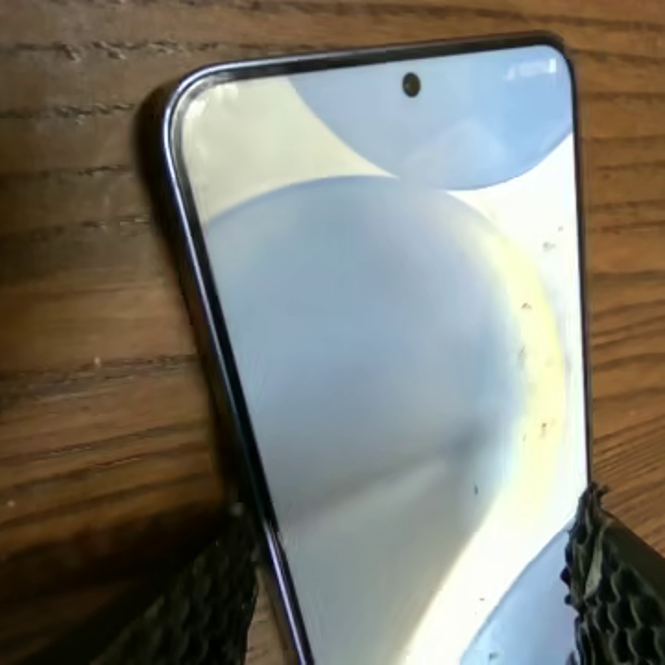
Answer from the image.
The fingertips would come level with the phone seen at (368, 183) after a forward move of 1.7 cm.
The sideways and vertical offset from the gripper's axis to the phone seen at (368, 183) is 0.2 cm to the left and 5.3 cm up.
